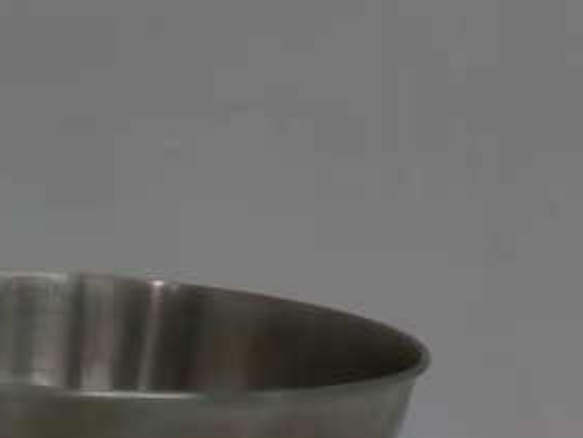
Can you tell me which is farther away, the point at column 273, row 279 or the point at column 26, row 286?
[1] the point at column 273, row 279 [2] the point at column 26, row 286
1

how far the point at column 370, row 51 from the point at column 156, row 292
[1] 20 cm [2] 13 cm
1

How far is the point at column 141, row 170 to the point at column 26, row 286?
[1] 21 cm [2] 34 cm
1

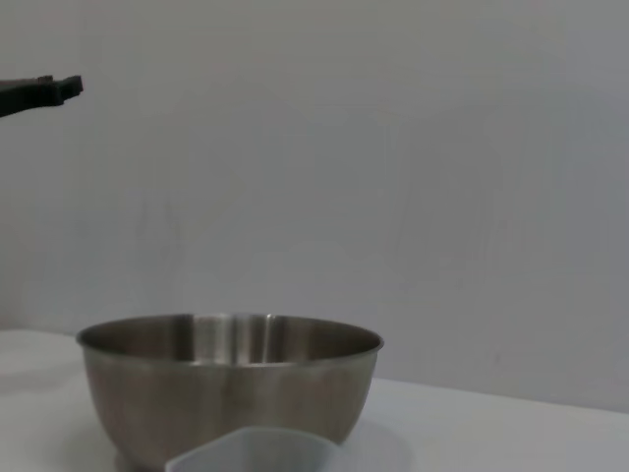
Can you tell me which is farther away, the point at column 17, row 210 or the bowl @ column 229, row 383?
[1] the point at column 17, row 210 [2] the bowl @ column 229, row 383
1

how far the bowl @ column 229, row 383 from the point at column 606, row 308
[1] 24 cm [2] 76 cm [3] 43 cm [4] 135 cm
3

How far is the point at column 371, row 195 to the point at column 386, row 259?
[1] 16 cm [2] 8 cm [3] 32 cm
2

